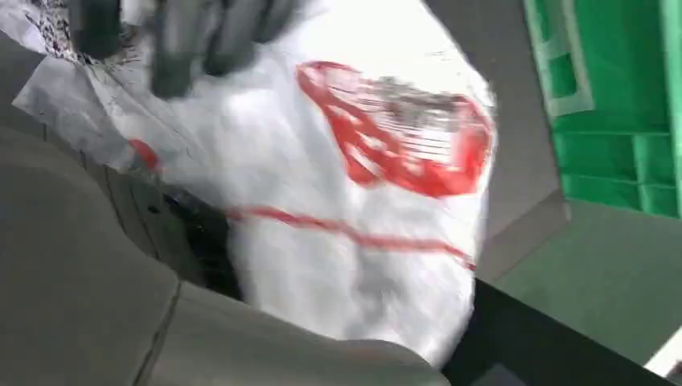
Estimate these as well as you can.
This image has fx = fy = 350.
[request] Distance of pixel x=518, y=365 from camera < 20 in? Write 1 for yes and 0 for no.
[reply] 1
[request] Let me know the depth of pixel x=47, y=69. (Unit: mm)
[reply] Roughly 158 mm.
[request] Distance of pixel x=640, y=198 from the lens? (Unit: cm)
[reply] Roughly 28.2 cm.
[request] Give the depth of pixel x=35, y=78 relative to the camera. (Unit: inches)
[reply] Roughly 6.2 in.
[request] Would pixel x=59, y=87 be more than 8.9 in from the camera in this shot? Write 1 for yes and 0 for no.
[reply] 0
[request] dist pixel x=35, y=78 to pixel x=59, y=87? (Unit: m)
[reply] Roughly 0.009 m.
